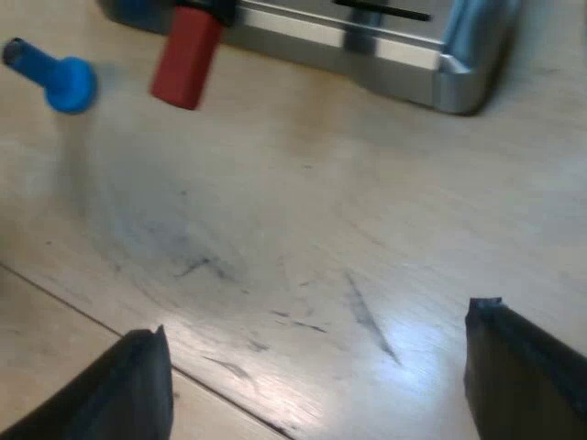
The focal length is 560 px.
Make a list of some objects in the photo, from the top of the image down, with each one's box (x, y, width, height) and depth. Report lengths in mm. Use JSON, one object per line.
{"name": "red block", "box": [150, 6, 73, 104], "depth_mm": 273}
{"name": "blue plastic peg", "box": [3, 38, 94, 76], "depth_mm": 477}

